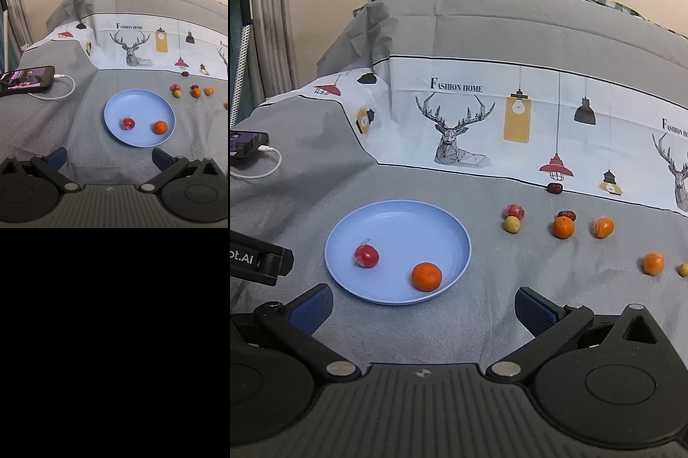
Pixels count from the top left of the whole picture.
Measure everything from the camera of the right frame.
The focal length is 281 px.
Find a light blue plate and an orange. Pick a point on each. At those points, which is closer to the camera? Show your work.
Light blue plate: pixel (390, 218), depth ~ 44.1 cm
Orange: pixel (426, 276), depth ~ 32.9 cm
Depths: 32.9 < 44.1
Closer to the camera: orange
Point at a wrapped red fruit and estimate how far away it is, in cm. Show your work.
Position in the image: (366, 256)
Edges: (357, 248), (375, 265)
Size in pixels = sqrt((375 - 357)**2 + (265 - 248)**2) = 25 px
Actual size ~ 3.3 cm
Depth = focal length * actual size / size in pixels = 281 * 3.3 / 25 = 37.1 cm
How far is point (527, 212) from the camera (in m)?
0.47
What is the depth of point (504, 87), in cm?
59.1
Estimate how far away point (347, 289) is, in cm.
31.4
